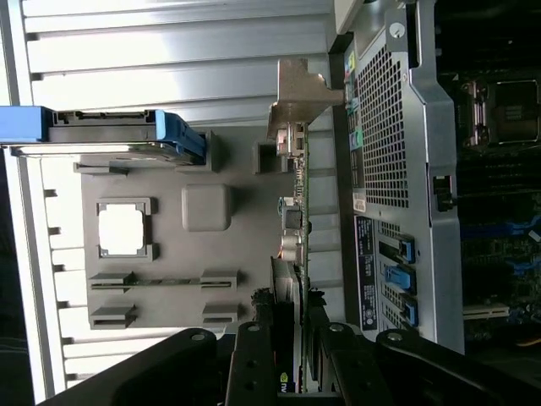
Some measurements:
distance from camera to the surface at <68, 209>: 348 millimeters
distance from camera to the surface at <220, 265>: 348 millimeters
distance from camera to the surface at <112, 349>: 359 millimeters
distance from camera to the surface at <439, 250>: 184 millimeters
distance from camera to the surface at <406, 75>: 196 millimeters
